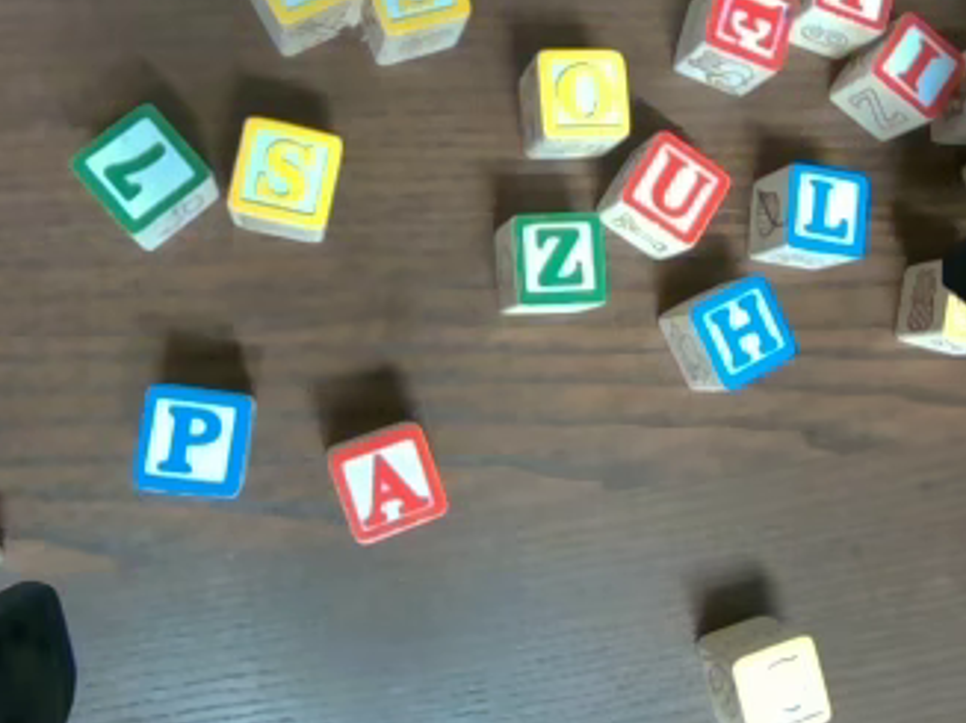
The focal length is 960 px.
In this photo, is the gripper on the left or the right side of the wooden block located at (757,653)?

Left.

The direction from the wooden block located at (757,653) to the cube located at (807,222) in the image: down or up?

Up.

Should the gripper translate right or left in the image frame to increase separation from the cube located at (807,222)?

Left.

